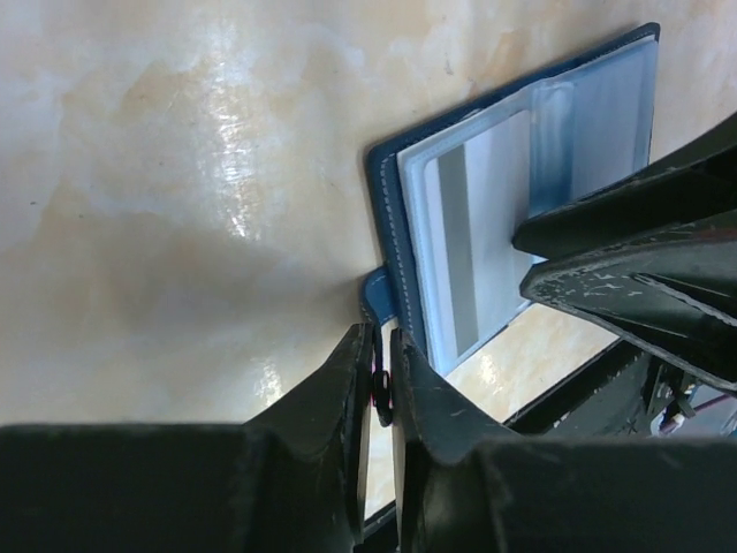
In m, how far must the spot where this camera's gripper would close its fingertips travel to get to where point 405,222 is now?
0.038

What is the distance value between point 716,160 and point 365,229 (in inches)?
4.78

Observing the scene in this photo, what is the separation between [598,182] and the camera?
0.221 m

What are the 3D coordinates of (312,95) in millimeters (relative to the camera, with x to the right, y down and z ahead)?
(-14, -47, 129)

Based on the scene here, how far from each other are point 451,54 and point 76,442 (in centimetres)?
15.0

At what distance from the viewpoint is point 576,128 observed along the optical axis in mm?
198

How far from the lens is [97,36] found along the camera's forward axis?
0.096 m

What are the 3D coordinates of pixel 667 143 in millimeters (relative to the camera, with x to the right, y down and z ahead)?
(166, -74, 271)

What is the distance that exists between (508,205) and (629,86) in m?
0.084

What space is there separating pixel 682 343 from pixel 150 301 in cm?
17.2

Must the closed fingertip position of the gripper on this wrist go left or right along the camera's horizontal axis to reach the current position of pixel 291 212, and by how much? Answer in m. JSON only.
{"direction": "left", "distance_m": 0.024}

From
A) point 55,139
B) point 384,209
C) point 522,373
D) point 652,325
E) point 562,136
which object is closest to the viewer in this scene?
point 55,139

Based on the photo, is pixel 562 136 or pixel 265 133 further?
pixel 562 136

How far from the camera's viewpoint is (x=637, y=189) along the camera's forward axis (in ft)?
0.572

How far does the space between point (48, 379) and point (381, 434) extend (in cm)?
12.3

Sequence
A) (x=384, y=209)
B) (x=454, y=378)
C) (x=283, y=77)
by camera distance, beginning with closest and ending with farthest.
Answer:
(x=283, y=77)
(x=384, y=209)
(x=454, y=378)

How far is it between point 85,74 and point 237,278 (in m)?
0.058

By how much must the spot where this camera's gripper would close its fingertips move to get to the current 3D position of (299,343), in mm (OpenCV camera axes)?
(-24, 2, 6)

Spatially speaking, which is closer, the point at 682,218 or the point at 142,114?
the point at 142,114

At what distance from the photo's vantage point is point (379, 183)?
0.148m

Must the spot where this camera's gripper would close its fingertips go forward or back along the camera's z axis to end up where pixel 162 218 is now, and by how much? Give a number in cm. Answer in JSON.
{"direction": "back", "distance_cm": 3.3}

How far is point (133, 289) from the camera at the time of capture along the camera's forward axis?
0.117 meters

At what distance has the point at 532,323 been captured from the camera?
0.804 feet

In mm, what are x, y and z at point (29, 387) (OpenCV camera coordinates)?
(-75, 25, 111)

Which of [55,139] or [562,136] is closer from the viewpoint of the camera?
[55,139]

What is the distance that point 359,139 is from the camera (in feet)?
0.467

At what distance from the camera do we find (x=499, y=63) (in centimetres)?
16.7
